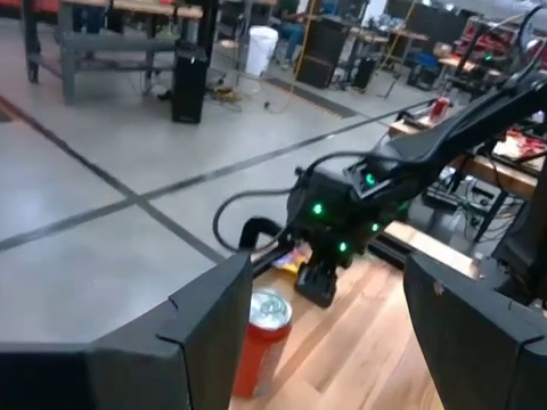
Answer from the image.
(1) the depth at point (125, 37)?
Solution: 346.2 centimeters
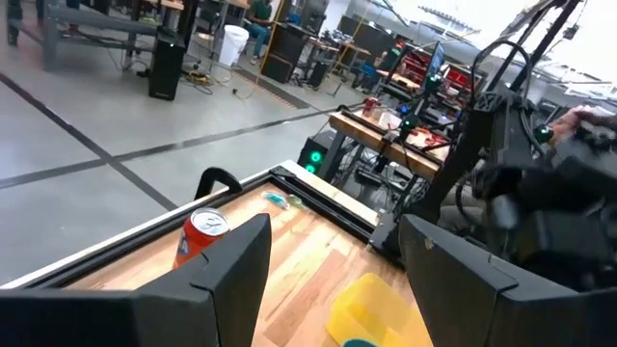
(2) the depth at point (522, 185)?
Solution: 30.7 centimeters
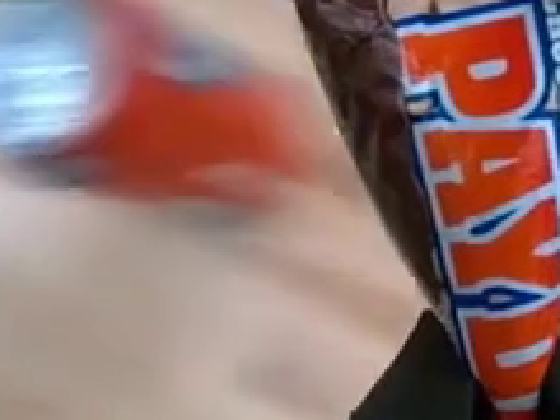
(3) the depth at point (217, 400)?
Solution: 35.2 centimeters
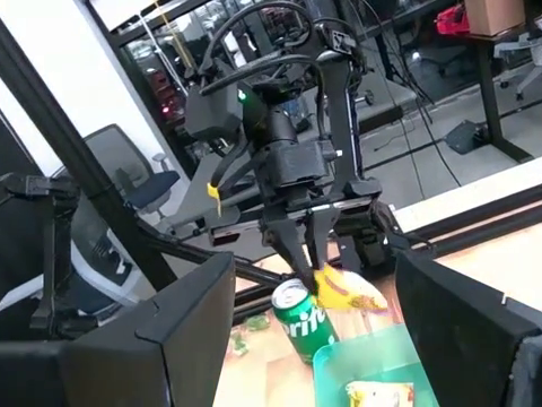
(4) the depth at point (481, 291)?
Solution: 7.5 centimeters
